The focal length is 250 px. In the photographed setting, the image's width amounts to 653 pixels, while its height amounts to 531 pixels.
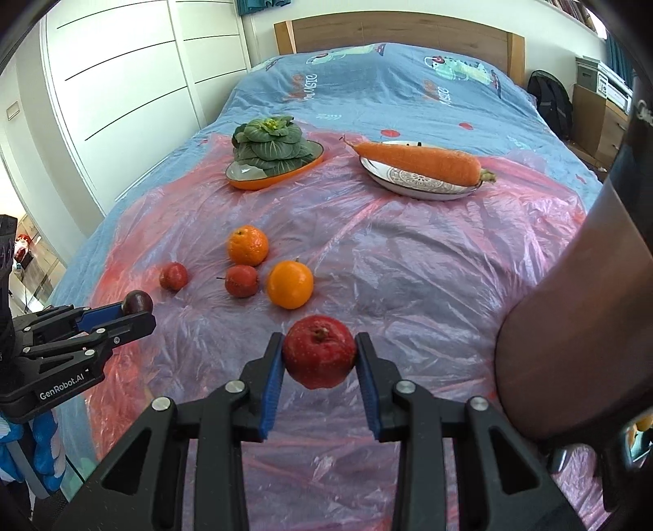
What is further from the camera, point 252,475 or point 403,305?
point 403,305

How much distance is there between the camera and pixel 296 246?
25.8cm

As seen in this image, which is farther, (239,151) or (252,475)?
(239,151)

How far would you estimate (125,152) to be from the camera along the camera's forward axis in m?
0.704

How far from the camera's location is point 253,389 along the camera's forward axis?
7.8cm

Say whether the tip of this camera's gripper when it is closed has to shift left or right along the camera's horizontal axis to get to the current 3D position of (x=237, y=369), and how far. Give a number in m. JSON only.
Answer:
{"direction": "left", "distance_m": 0.066}

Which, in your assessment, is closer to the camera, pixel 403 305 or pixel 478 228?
pixel 403 305

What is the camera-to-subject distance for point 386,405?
0.236ft

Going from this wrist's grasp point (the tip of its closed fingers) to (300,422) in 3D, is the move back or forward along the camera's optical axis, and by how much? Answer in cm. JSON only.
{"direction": "forward", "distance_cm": 2.1}

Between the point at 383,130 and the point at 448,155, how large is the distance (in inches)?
9.35

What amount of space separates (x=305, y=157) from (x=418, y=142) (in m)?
0.212

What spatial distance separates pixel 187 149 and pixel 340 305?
0.688 m

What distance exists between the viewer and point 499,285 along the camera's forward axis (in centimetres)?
18.8

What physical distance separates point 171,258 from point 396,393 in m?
0.294

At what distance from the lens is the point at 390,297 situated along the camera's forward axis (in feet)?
0.653

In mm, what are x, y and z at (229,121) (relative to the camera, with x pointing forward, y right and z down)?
(740, -321, -549)

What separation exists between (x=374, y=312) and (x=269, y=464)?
139 millimetres

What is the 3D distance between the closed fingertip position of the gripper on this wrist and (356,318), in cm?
7.1

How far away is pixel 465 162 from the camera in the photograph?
0.269 meters

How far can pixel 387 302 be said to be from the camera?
197 millimetres

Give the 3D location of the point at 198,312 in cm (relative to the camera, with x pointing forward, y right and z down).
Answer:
(22.1, -11.5, 3.7)

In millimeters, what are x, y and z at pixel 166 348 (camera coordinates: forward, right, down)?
(197, -142, 70)

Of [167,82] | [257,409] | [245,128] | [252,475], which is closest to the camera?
[257,409]

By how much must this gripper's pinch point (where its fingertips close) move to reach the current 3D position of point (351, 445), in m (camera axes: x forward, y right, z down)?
(0.005, 0.020, 0.074)

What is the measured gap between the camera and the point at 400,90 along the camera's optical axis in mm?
688

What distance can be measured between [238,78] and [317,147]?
57.08 inches

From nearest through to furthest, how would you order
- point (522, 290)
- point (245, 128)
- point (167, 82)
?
point (522, 290) < point (245, 128) < point (167, 82)
